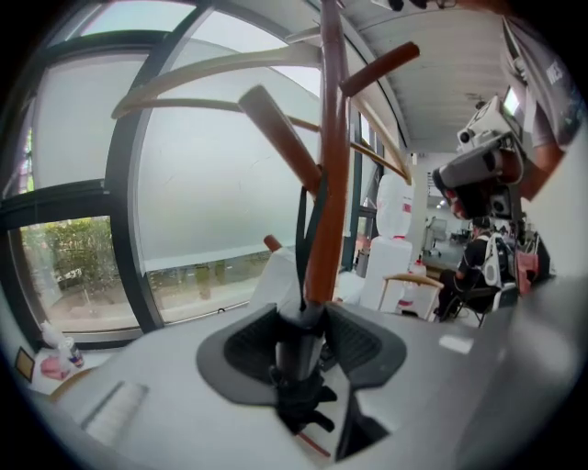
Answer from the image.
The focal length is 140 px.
Q: How far away from the viewer does the point at (367,147) sit? Answer in millimeters. Roughly is fine.
A: Depth: 1503 mm.
Q: Q: distance between the point at (341,117) and the point at (381,145)? Answer in millimeters. Roughly is fine.
A: My estimate is 2675 mm.
Q: Which is the far one, the point at (405,132) or the point at (390,220)?
A: The point at (405,132) is the more distant one.
